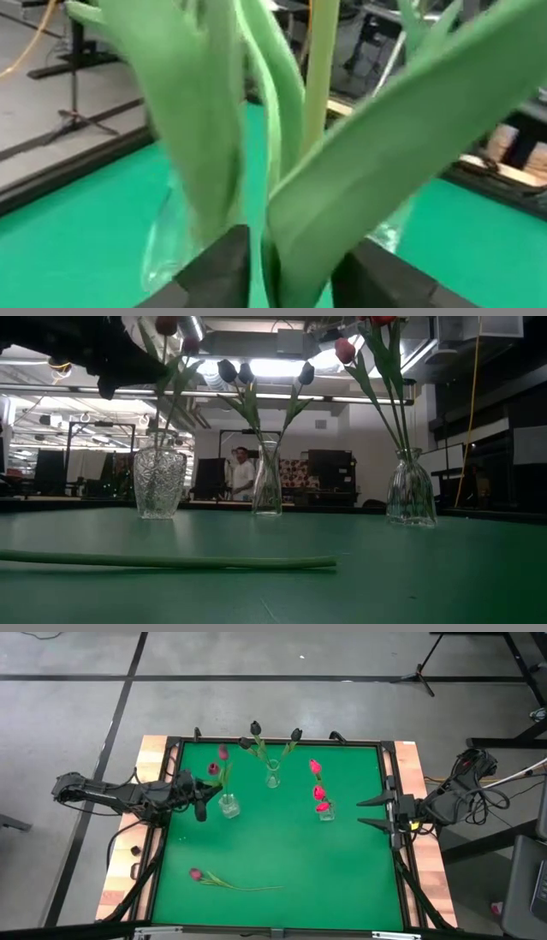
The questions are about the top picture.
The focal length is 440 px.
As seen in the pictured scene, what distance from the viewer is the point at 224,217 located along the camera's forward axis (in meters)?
0.13

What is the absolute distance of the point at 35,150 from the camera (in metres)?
1.99

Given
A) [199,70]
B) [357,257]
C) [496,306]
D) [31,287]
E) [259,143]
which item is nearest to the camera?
[357,257]

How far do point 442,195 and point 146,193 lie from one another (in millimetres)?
431

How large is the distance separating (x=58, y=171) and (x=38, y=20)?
3.81 metres

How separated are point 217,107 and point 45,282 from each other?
31.7cm

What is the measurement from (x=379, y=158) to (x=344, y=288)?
2.9 cm

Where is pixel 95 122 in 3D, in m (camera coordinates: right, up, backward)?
(-0.987, 0.176, -2.360)

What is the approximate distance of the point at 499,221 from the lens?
24.79 inches

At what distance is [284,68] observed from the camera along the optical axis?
116 mm

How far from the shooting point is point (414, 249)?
52.3 centimetres

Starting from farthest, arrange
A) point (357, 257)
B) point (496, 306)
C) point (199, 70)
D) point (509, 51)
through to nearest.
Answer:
point (496, 306) > point (199, 70) > point (357, 257) > point (509, 51)

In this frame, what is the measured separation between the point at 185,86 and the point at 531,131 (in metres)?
1.07

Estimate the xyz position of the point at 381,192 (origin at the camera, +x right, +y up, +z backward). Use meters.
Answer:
(0.019, -0.007, -0.079)

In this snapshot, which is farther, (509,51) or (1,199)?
(1,199)

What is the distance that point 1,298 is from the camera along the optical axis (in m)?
0.33

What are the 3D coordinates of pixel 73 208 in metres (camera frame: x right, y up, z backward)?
(-0.209, -0.057, -0.439)

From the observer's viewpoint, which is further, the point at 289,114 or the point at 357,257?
the point at 289,114

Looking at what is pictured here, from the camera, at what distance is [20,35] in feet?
10.73

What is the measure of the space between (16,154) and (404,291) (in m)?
2.21

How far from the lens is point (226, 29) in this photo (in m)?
0.11

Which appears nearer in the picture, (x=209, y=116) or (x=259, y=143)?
(x=209, y=116)

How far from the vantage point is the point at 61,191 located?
0.46 metres
